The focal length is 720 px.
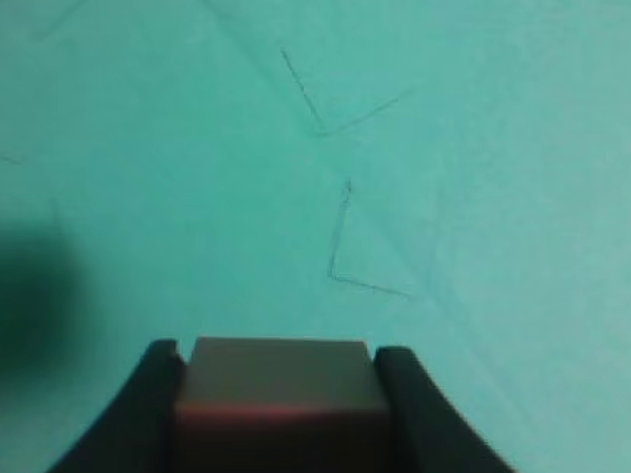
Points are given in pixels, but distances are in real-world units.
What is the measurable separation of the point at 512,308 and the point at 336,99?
8.6cm

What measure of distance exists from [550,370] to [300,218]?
3.65 inches

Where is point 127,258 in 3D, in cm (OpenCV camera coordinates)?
(-5.9, 0.7, 22.4)

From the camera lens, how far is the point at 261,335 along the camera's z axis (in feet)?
0.75

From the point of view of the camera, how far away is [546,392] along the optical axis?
0.24m

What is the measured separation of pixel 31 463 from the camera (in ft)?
0.75

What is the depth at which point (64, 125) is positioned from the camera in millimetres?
220

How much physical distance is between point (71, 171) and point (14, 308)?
4.6 centimetres

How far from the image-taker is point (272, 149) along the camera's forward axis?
225 millimetres

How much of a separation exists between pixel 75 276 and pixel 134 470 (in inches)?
6.01

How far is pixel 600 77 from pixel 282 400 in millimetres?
176

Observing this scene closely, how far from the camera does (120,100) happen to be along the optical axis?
0.22m

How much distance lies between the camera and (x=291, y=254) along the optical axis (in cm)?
22.8

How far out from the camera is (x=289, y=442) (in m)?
0.10

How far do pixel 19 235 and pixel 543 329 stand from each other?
0.546 feet

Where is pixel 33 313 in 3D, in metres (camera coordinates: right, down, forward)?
(-0.088, 0.024, 0.224)

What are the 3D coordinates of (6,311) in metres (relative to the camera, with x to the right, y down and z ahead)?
(-0.096, 0.023, 0.224)

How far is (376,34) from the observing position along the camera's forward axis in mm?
224
